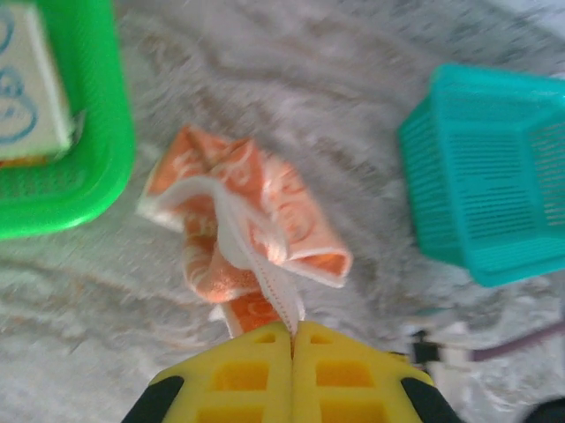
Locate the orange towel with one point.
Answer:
[266,212]

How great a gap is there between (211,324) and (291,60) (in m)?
0.336

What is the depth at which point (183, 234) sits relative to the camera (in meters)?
0.356

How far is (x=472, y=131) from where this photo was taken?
0.558m

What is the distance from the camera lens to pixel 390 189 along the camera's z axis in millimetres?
478

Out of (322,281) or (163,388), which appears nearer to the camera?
(163,388)

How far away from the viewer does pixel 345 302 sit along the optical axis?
42.2 centimetres

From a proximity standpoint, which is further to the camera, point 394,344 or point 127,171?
point 394,344

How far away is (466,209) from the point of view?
1.723 feet

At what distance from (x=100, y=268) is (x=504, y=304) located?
56.1cm

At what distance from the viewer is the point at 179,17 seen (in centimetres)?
39.4

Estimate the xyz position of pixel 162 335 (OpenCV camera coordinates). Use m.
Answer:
(-0.121, 0.120, 0.336)

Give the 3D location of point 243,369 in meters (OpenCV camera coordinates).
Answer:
(-0.009, 0.033, 0.072)

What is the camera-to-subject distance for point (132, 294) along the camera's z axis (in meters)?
0.331

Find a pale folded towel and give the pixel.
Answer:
[26, 88]

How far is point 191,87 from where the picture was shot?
15.22 inches

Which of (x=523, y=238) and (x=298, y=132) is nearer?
(x=298, y=132)

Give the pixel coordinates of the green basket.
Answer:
(107,132)

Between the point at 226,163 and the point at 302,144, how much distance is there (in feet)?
0.373

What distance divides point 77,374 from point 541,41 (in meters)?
0.772
